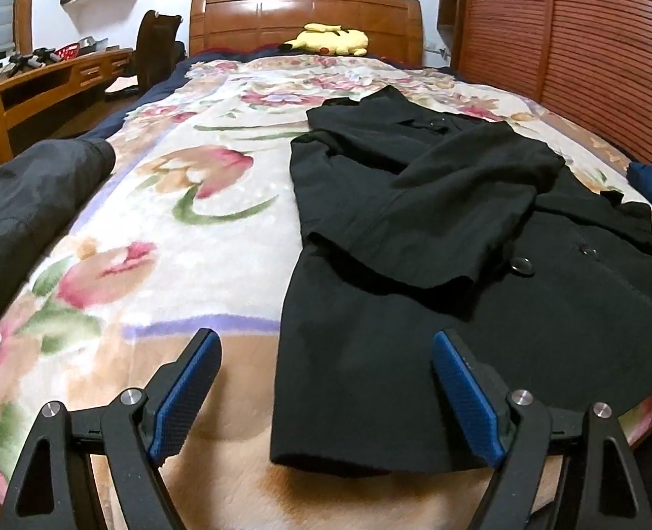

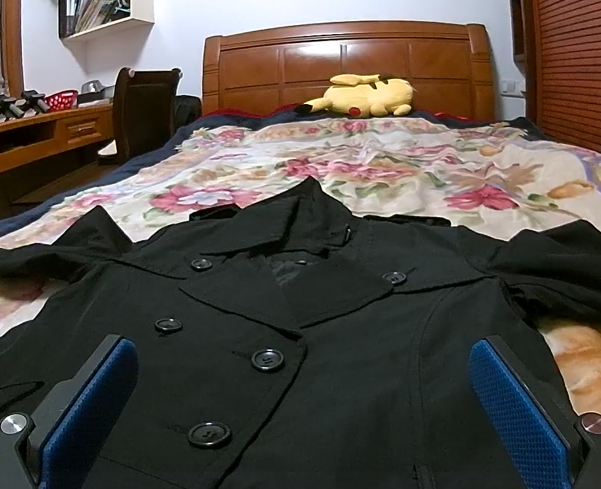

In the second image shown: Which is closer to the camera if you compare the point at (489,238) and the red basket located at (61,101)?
the point at (489,238)
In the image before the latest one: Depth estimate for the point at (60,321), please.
0.136 m
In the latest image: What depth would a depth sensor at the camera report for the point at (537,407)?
0.074 m
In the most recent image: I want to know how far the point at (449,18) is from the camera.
1.612 m
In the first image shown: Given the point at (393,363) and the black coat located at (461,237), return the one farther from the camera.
the black coat located at (461,237)
